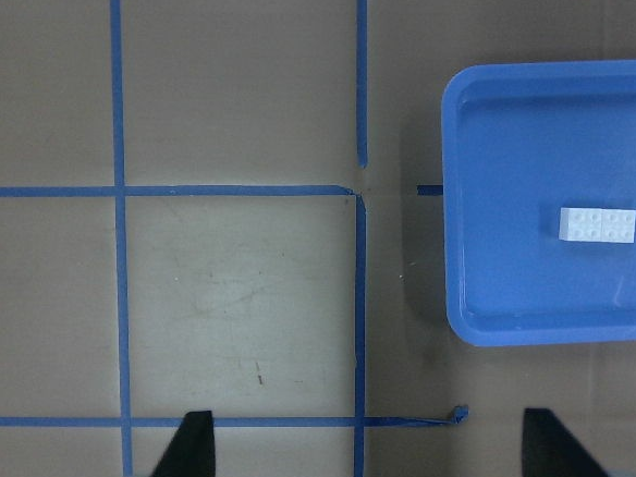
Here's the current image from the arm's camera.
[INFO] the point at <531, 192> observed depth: 500 mm
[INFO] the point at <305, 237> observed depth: 512 mm
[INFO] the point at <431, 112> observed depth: 498 mm
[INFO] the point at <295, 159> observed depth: 506 mm
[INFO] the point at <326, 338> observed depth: 520 mm
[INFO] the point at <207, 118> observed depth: 505 mm
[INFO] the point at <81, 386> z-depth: 530 mm
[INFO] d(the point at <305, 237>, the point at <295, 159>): 79 mm
